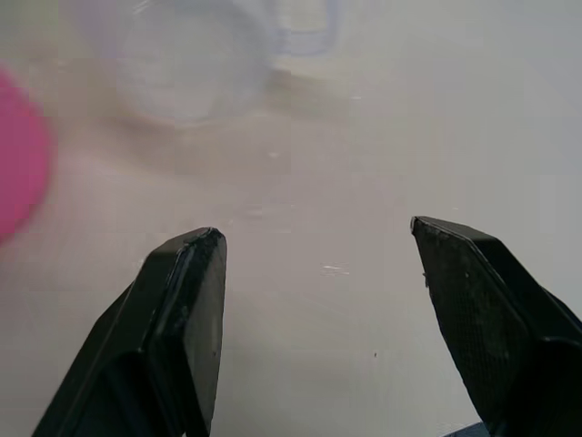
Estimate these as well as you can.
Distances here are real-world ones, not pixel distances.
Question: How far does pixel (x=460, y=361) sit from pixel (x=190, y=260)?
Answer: 6cm.

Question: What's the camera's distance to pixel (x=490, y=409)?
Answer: 7cm.

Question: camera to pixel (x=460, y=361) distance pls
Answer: 8cm.

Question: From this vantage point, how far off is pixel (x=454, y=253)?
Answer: 8cm.

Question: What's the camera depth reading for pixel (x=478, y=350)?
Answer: 7cm.

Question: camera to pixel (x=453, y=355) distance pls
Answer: 8cm.

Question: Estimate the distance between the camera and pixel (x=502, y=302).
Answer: 6cm.

